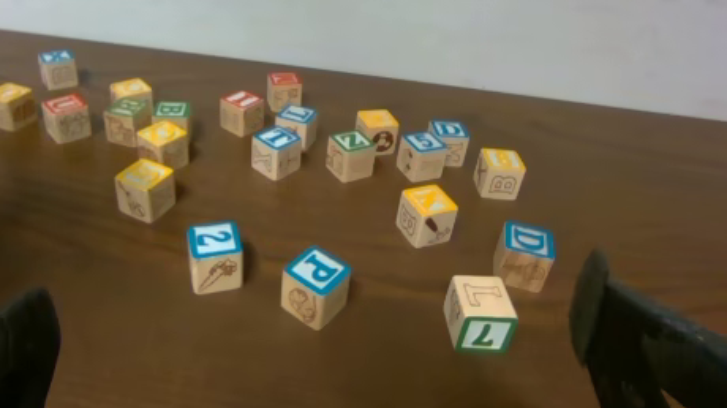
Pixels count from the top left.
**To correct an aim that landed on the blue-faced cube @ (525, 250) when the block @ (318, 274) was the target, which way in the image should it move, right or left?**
Left

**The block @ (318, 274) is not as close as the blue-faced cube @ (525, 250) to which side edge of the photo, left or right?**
Right

